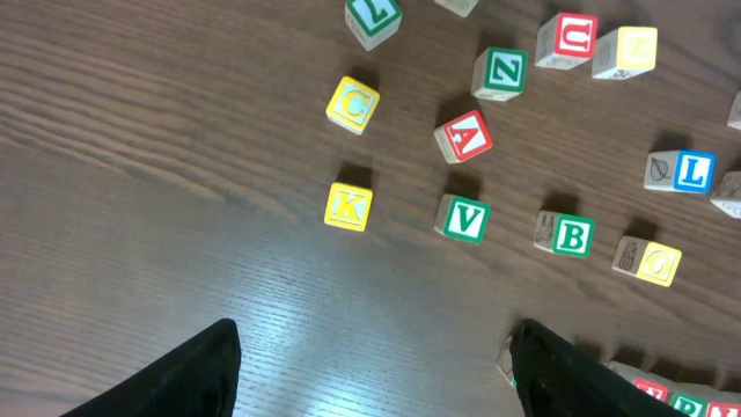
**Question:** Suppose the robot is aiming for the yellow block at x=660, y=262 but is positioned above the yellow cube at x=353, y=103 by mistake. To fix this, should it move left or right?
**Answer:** right

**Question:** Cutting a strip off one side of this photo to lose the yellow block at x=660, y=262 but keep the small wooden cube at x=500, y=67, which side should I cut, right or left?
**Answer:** right

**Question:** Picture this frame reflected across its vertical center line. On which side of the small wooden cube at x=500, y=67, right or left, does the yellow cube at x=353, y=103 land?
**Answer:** right

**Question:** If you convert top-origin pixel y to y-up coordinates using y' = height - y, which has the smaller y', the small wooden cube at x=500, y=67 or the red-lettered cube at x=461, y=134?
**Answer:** the red-lettered cube

